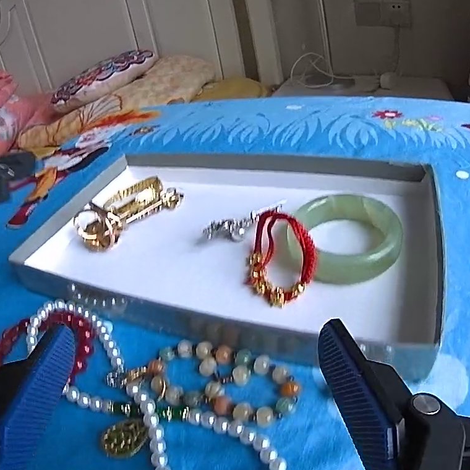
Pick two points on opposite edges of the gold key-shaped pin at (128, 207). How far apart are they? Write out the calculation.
True size ≈ 8.2 cm
Endpoints: (81, 237), (162, 186)
Size in the image = √((162 − 81)² + (237 − 186)²) = 96 px
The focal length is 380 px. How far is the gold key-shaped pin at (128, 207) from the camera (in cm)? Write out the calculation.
Distance = focal length × true size / size in the image = 380 × 8.2 / 96 = 32.5 cm
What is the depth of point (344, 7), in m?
0.934
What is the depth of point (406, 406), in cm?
6.8
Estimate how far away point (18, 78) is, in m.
1.660
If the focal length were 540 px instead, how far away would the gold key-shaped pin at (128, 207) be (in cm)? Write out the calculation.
Distance = focal length × true size / size in the image = 540 × 8.2 / 96 = 46.1 cm
